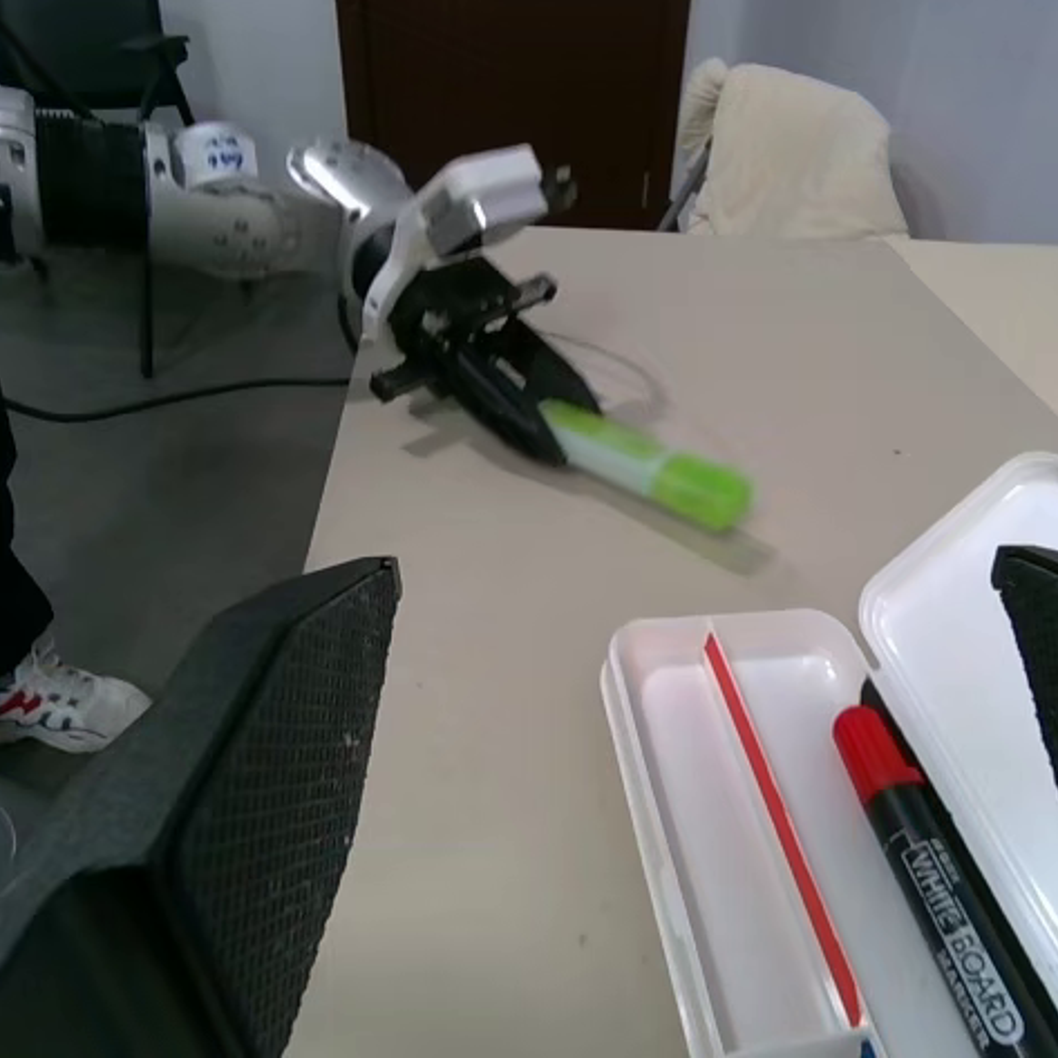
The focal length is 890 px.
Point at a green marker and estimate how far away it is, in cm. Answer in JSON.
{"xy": [698, 488], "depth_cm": 37.7}
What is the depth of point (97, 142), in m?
0.36
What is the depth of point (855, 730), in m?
0.28
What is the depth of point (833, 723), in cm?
29.9
